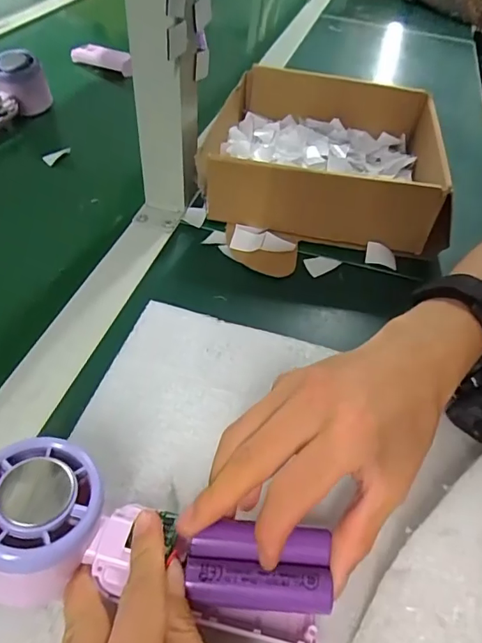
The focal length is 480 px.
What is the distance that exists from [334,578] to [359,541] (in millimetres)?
20

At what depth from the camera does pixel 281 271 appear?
404 mm

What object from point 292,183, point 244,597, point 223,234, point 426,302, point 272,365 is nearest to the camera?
point 244,597

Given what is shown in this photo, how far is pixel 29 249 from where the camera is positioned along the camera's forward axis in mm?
562

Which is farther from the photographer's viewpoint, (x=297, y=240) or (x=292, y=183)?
(x=297, y=240)

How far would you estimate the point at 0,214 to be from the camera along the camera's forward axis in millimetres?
541

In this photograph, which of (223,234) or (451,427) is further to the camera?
(223,234)

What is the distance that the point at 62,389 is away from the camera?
321mm

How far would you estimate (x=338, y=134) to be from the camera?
1.715 ft

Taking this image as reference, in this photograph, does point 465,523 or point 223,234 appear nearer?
point 465,523

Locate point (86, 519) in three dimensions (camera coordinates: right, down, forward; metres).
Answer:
(-0.066, 0.084, 0.212)

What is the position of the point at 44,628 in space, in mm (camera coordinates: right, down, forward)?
(-89, 138, 226)

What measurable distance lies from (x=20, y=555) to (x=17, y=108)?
50.2cm

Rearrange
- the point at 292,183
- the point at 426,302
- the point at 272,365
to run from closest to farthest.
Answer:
the point at 426,302 → the point at 272,365 → the point at 292,183

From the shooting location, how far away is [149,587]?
0.640ft

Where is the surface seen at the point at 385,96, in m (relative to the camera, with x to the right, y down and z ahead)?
(0.161, -0.252, 0.514)

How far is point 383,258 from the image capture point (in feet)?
1.406

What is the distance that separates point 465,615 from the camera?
0.744 feet

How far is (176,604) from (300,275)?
0.266 m

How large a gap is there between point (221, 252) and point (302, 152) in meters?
0.149

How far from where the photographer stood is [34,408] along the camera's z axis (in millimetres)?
310

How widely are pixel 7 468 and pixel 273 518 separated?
0.119 meters

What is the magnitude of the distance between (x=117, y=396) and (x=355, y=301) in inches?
7.83
